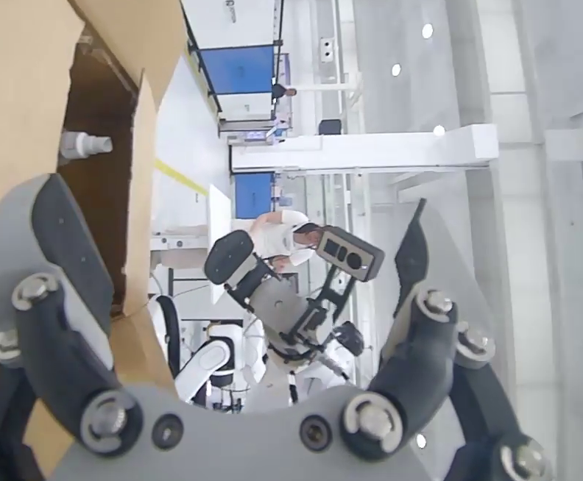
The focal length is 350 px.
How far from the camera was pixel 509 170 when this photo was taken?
14.604 ft

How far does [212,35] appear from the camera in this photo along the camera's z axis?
11.451ft

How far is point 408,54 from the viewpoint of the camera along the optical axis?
17.607 ft

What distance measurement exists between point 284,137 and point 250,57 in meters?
2.182

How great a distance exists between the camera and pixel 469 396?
0.084 m

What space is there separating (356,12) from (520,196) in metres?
3.963

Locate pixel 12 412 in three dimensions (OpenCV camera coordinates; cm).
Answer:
(-5.9, 3.7, 7.0)

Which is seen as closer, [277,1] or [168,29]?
[168,29]

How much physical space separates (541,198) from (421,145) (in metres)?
1.544

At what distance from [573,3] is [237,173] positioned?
5.157 meters

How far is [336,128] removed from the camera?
6.195m

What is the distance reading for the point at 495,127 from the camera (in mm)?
4321

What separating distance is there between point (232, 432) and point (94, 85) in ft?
1.201

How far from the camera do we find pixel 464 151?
4.595m

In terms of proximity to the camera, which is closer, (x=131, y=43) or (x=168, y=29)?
(x=131, y=43)

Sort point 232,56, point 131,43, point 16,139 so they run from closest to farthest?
point 16,139, point 131,43, point 232,56

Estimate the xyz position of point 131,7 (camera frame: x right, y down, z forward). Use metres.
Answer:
(-0.144, -0.212, 0.275)

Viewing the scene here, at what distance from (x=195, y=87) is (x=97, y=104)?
4.268 metres

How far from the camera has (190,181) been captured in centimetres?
391.2

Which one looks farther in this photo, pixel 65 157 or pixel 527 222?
pixel 527 222

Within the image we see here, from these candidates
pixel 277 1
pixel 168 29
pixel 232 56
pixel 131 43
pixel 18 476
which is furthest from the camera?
pixel 232 56

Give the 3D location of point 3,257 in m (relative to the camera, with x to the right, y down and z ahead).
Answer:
(-0.066, 0.005, 0.073)

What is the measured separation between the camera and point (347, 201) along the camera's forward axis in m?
6.766
